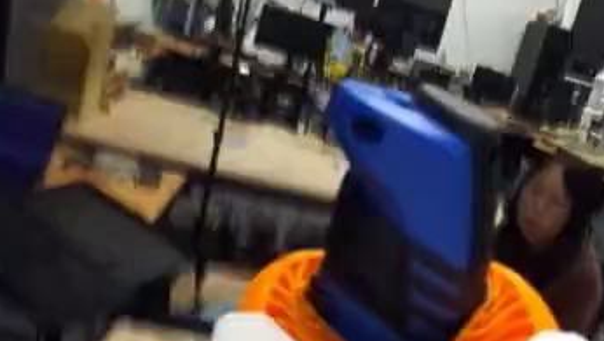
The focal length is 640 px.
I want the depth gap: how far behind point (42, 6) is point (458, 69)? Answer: 12.3 ft.
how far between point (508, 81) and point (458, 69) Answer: 2.0 ft.
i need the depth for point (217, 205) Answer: 8.3 ft.
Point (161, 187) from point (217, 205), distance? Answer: 2.2 ft.
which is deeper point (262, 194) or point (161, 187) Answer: Point (262, 194).
